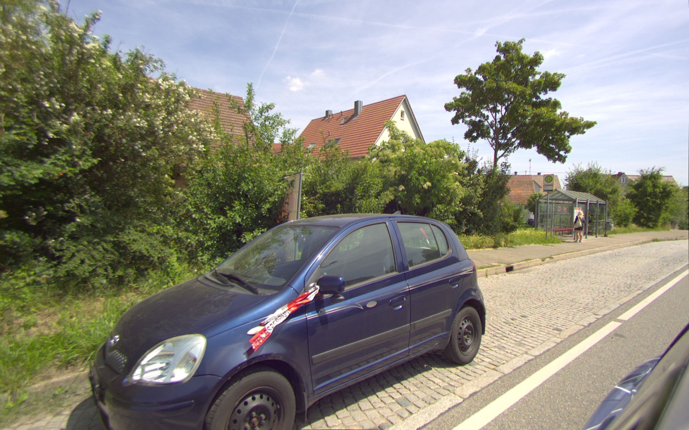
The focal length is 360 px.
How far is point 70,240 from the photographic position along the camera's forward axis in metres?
4.33

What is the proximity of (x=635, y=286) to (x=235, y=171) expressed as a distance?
28.6ft

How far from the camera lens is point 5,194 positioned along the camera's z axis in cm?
434

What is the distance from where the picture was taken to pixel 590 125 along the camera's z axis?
13.6 metres

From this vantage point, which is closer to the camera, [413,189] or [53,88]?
[53,88]

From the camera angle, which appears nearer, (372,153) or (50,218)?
(50,218)

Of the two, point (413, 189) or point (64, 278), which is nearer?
point (64, 278)

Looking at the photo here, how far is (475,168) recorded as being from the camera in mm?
14230

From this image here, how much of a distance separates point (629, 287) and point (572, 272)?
206 cm

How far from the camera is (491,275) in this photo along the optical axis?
8971mm

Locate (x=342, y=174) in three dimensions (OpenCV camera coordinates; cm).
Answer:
(7, -94, 959)

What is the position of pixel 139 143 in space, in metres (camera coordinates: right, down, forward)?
(-2.51, -0.81, 4.45)

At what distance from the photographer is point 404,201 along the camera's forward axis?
10797 millimetres

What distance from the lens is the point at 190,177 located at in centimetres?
604

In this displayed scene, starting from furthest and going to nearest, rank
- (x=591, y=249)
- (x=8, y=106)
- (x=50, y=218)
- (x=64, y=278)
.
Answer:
1. (x=591, y=249)
2. (x=50, y=218)
3. (x=64, y=278)
4. (x=8, y=106)

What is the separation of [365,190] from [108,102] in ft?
21.0

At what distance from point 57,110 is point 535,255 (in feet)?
41.6

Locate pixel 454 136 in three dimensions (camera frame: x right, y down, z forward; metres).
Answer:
(4.77, -2.98, 14.82)

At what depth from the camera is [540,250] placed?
13.3 metres

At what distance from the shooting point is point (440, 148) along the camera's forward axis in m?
11.8

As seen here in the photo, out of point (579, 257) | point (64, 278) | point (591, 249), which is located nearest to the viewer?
point (64, 278)

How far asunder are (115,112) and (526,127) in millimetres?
14696

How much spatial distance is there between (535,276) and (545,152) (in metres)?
8.08
